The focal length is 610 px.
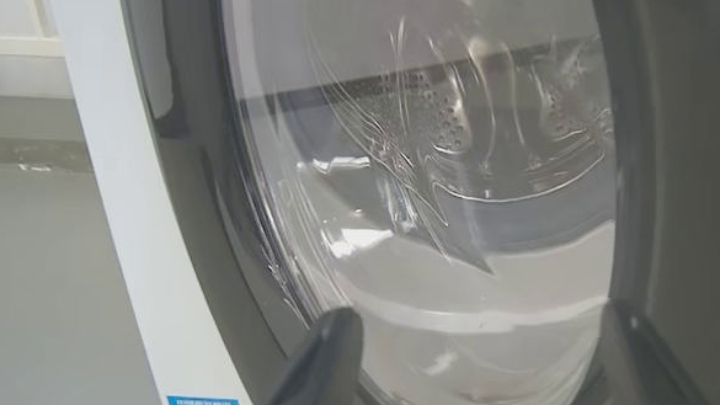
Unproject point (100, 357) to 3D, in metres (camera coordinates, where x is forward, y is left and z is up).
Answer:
(0.853, 0.320, -0.197)

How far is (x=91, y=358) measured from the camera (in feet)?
2.804

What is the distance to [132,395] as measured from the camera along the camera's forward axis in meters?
0.787

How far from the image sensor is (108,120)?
0.474 meters

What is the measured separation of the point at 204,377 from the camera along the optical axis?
57.6 cm

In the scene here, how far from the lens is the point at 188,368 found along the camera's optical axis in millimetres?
575

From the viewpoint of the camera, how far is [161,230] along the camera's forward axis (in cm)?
50.8

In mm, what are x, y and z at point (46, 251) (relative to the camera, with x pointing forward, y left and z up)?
(1085, 484, -80)

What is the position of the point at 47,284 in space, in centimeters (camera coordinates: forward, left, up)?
(100.2, 44.6, -12.2)

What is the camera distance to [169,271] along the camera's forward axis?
20.74 inches

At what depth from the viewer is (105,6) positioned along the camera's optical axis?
432mm

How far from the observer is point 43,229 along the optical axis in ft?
3.755
